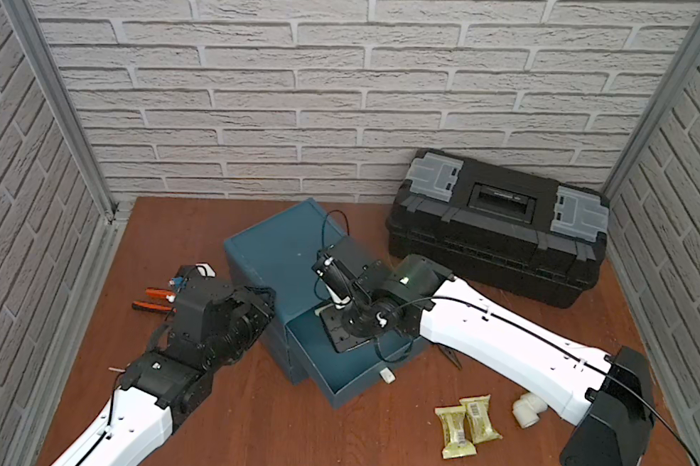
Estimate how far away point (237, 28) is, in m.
0.93
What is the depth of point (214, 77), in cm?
101.5
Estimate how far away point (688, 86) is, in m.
0.97
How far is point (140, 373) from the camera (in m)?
0.57
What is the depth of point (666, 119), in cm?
102.5
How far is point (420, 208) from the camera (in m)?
1.01
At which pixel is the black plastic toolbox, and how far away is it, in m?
(505, 227), 0.970 m
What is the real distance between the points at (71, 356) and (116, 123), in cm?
49.0
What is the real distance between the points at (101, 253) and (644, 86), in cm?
120.6
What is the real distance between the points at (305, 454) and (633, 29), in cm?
95.2
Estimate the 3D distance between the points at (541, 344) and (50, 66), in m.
0.98
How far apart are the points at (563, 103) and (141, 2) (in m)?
0.83
